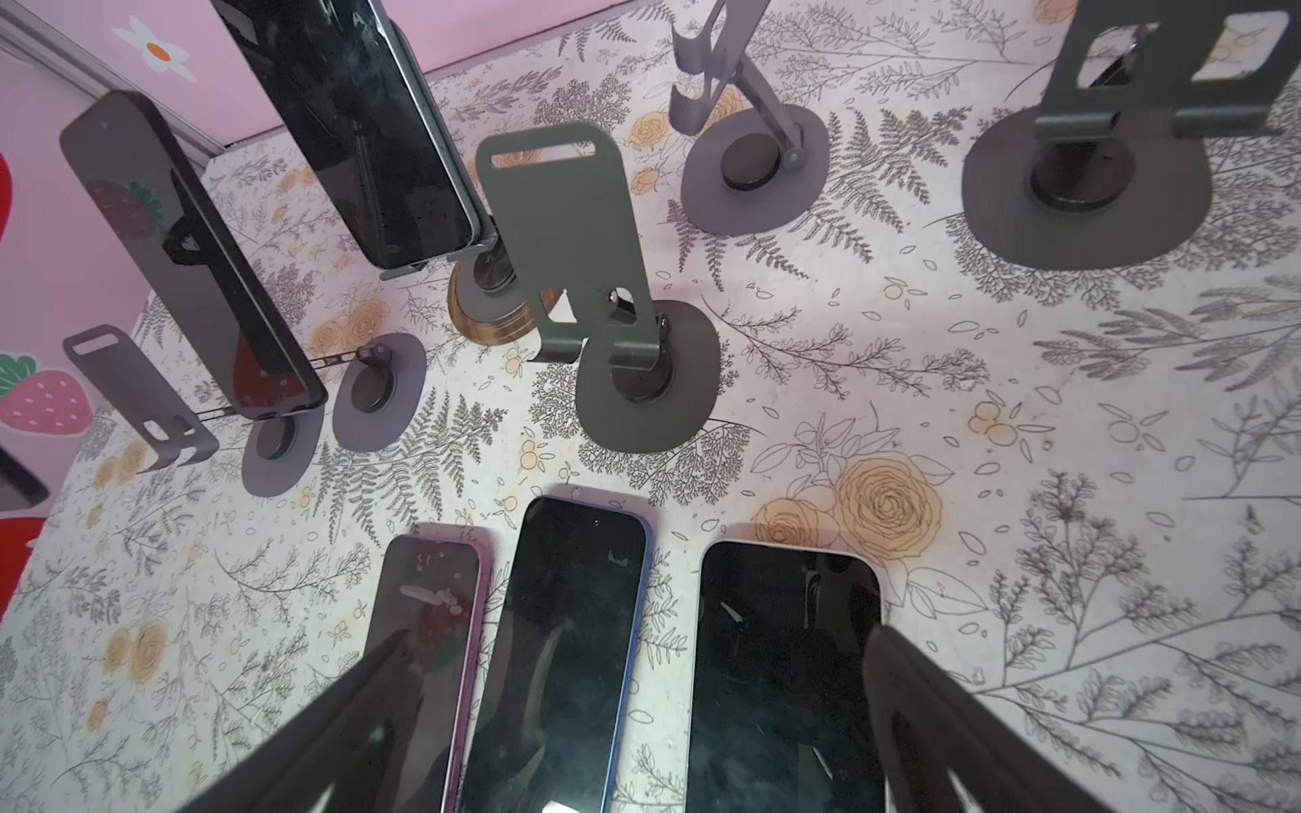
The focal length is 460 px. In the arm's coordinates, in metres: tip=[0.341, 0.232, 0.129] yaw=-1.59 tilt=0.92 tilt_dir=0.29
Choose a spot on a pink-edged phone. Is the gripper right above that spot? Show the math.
Pink-edged phone: pixel (431, 591)
Going straight down, the gripper lands at: (735, 629)
Error right in the image ≈ -0.160 m
Error up in the image ≈ 0.015 m
Image right, in the arm's axes = (cos(yaw), sin(yaw)) = (cos(-1.59), sin(-1.59)) = (-0.019, -1.000)
Image up, in the arm's axes = (-sin(yaw), cos(yaw)) = (1.000, -0.019)
Move = error right × image right + error up × image up = -0.160 × (-0.019, -1.000) + 0.015 × (1.000, -0.019) = (0.018, 0.160) m
Target = tip + move = (0.341, 0.232) + (0.018, 0.160) = (0.359, 0.392) m
Length of the move = √(0.018² + 0.160²) = 0.161 m
Lined up (within 0.02 m)? 0.161 ≥ 0.02, so no
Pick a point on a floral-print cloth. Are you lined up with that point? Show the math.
Floral-print cloth: pixel (1037, 435)
Going straight down, the gripper lands at: (735, 629)
Error right in the image ≈ 0.121 m
Error up in the image ≈ 0.065 m
Image right, in the arm's axes = (cos(yaw), sin(yaw)) = (cos(-1.59), sin(-1.59)) = (-0.019, -1.000)
Image up, in the arm's axes = (-sin(yaw), cos(yaw)) = (1.000, -0.019)
Move = error right × image right + error up × image up = 0.121 × (-0.019, -1.000) + 0.065 × (1.000, -0.019) = (0.063, -0.122) m
Target = tip + move = (0.341, 0.232) + (0.063, -0.122) = (0.404, 0.110) m
Length of the move = √(0.063² + (-0.122)²) = 0.137 m
Lined up (within 0.02 m)? 0.137 ≥ 0.02, so no
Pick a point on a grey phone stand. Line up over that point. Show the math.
Grey phone stand: pixel (562, 204)
Going straight down, the gripper lands at: (735, 629)
Error right in the image ≈ -0.031 m
Error up in the image ≈ 0.130 m
Image right, in the arm's axes = (cos(yaw), sin(yaw)) = (cos(-1.59), sin(-1.59)) = (-0.019, -1.000)
Image up, in the arm's axes = (-sin(yaw), cos(yaw)) = (1.000, -0.019)
Move = error right × image right + error up × image up = -0.031 × (-0.019, -1.000) + 0.130 × (1.000, -0.019) = (0.131, 0.029) m
Target = tip + move = (0.341, 0.232) + (0.131, 0.029) = (0.472, 0.261) m
Length of the move = √(0.131² + 0.029²) = 0.134 m
Lined up before moving (within 0.02 m)? 0.134 ≥ 0.02, so no
